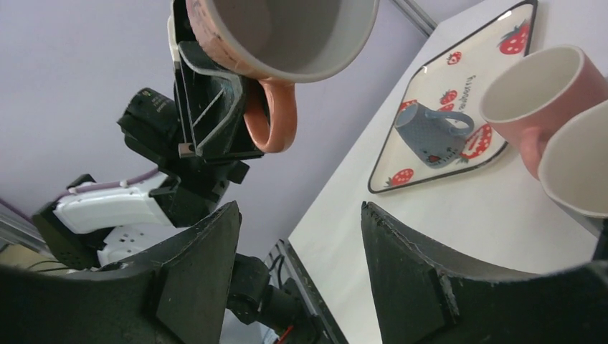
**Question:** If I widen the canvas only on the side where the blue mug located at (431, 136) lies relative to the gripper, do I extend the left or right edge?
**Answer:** Right

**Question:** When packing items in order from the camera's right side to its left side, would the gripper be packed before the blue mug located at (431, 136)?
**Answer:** No

